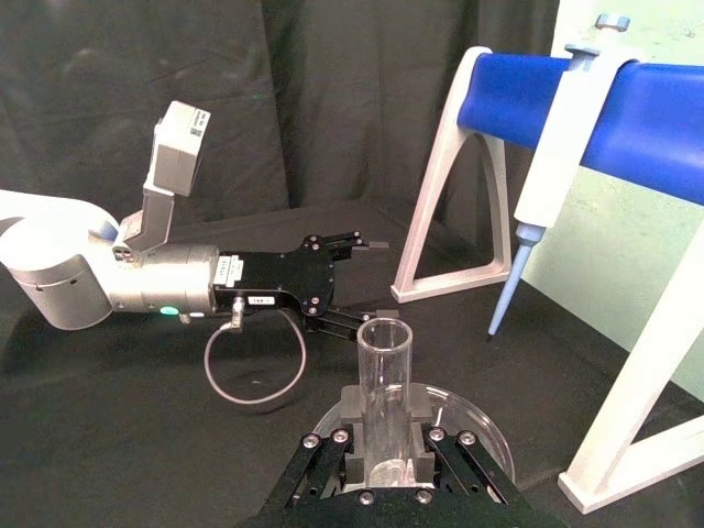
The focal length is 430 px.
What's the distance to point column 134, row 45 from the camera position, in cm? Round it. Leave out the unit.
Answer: 60
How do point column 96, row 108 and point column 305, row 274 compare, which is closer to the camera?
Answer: point column 305, row 274
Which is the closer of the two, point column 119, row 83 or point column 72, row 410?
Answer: point column 72, row 410
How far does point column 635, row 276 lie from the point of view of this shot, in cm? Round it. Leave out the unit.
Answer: 74
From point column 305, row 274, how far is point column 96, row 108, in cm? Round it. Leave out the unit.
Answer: 49
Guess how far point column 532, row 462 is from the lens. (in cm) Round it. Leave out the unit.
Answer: 34
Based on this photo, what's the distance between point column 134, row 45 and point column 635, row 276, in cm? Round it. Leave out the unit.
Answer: 87
